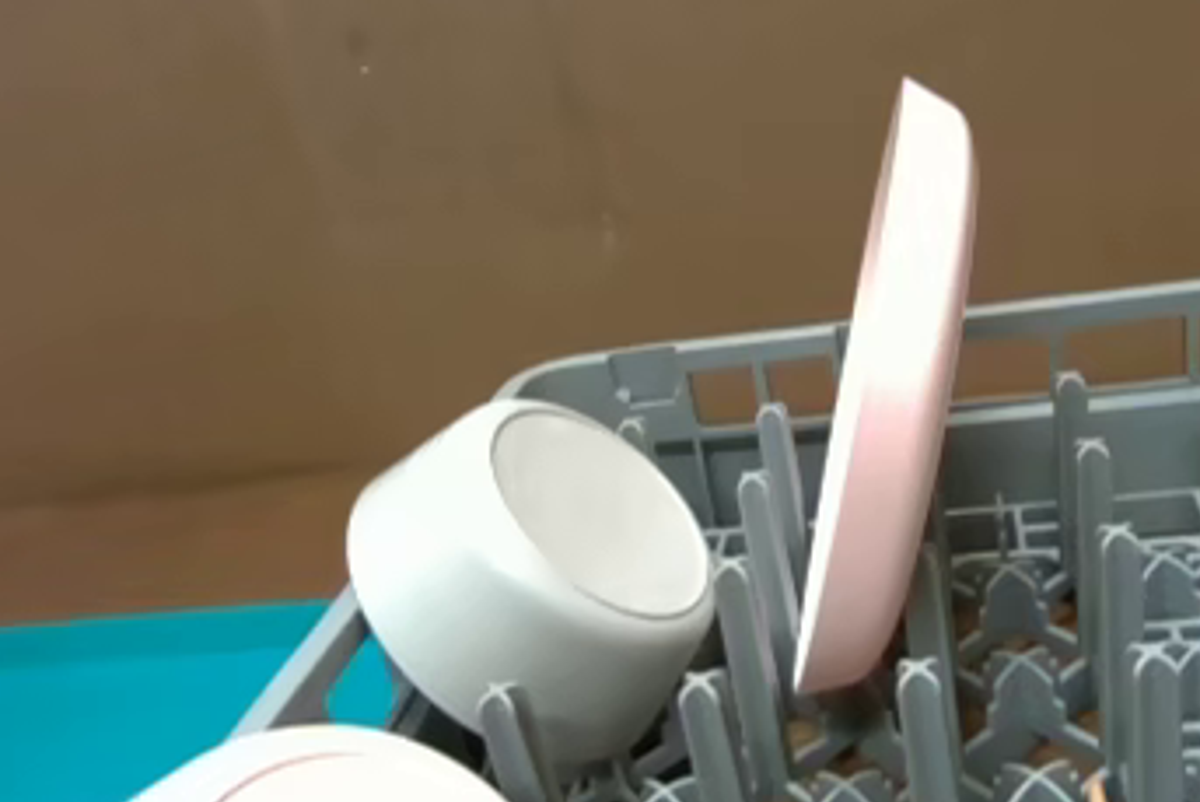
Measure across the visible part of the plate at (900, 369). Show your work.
Physical span ≈ 15.9 cm
Edge pixels: (840, 689), (946, 103)
Span in the image = √((946 − 840)² + (689 − 103)²) = 596 px
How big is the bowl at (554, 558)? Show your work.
Physical span ≈ 10.7 cm
Edge pixels: (415, 453), (667, 706)
Span in the image = √((667 − 415)² + (706 − 453)²) = 357 px
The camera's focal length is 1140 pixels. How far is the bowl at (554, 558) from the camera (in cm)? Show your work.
Distance = focal length × physical span ÷ span in the image = 1140 × 10.7 ÷ 357 = 34.2 cm
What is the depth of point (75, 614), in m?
0.59
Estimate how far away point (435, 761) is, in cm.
24.6
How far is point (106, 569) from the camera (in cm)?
63.2
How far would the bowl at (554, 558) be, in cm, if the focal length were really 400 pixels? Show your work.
Distance = focal length × physical span ÷ span in the image = 400 × 10.7 ÷ 357 = 12.0 cm
